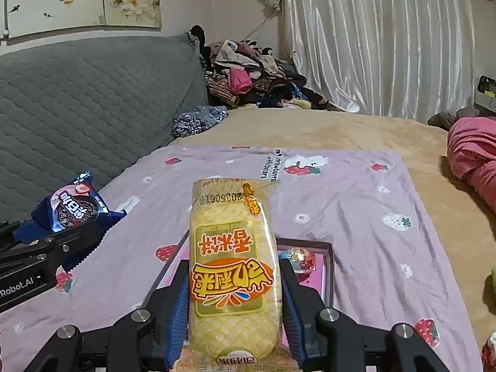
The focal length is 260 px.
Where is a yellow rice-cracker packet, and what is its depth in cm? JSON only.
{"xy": [235, 327], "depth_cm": 8.7}
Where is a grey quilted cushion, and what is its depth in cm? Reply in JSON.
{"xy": [36, 116], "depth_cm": 60.2}
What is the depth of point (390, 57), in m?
1.91
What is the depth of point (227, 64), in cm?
176.7
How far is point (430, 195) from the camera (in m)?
0.61
